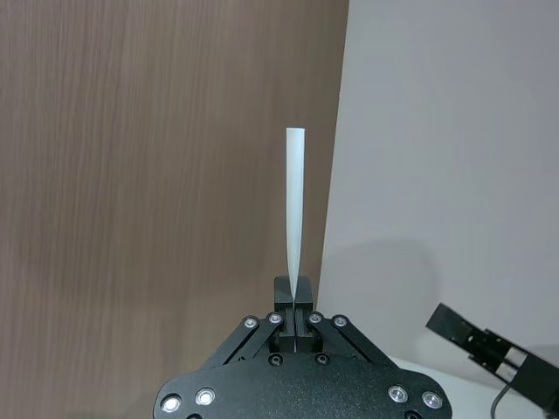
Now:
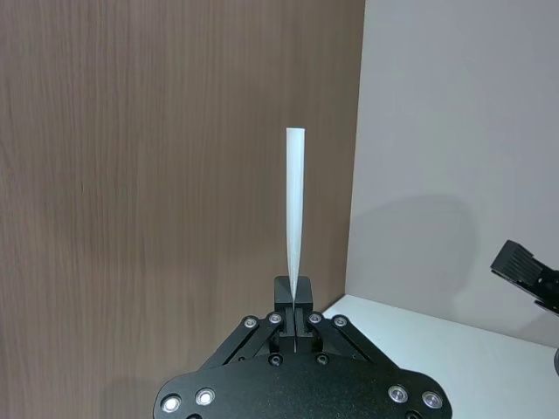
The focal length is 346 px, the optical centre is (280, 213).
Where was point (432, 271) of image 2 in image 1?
[398, 315]
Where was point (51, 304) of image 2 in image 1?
[15, 341]
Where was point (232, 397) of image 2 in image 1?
on the gripper
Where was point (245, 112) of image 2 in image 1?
[223, 160]
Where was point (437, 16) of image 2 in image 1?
[405, 80]
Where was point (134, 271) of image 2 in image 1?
[102, 309]
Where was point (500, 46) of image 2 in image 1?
[459, 112]
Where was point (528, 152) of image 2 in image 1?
[485, 207]
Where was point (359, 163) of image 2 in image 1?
[332, 208]
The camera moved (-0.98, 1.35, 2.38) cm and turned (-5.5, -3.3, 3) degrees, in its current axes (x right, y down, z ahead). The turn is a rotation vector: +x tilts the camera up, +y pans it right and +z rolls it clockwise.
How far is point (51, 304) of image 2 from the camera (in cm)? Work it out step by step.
Match in image 1: (15, 341)
Lens distortion: small
With the camera's turn undone = (15, 341) rotated by (5.5, 3.3, -3) degrees = (58, 312)
Parallax in y = 312 - 304 = 8 px, too small to triangulate
Estimated depth ≈ 24.6 cm
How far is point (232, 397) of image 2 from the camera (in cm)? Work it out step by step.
Match in image 1: it moves with the camera, so can't triangulate
Estimated depth ≈ 9.5 cm
